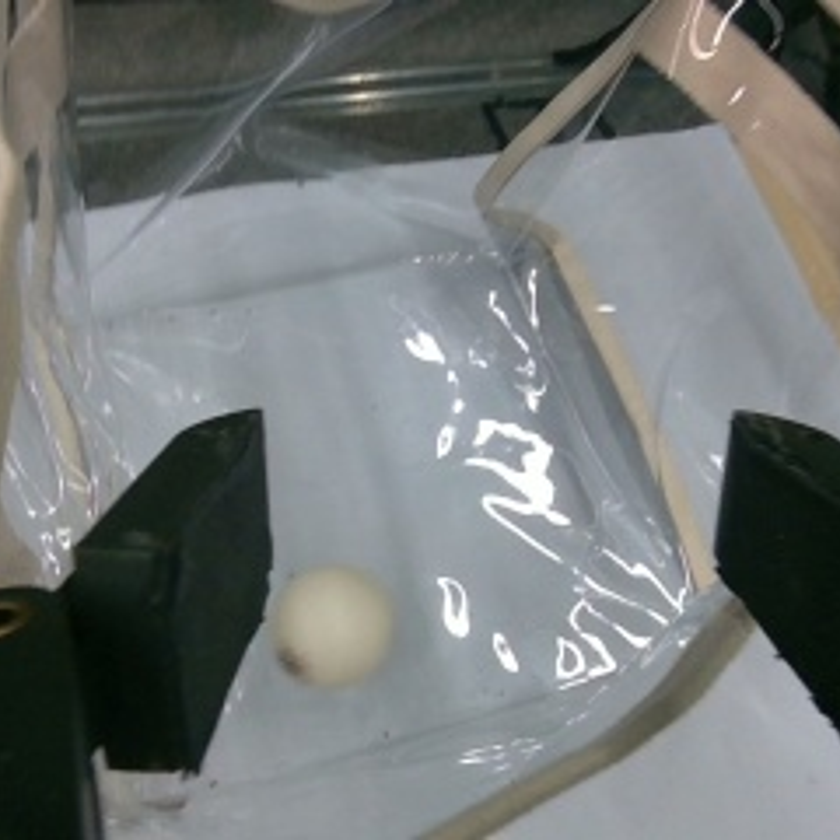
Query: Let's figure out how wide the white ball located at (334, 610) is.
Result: It's about 5 cm across.
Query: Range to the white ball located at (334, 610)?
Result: It's 30 cm away.
